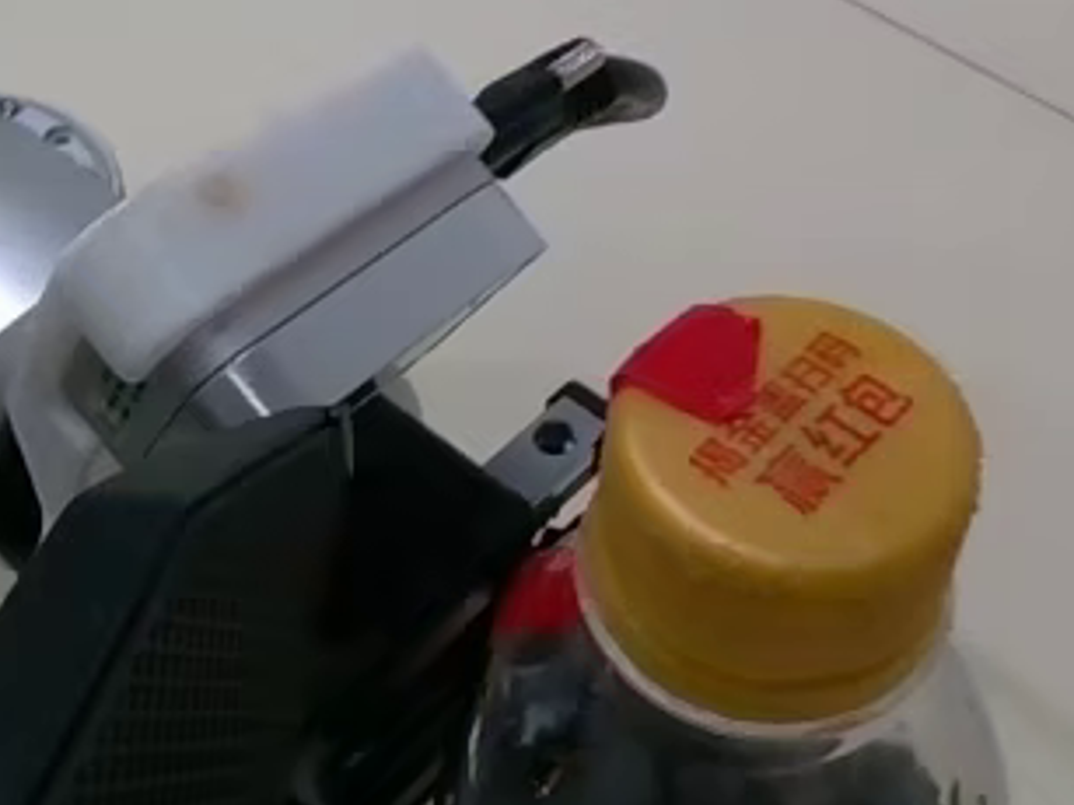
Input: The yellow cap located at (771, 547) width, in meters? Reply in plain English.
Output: I'd say 0.027 m.
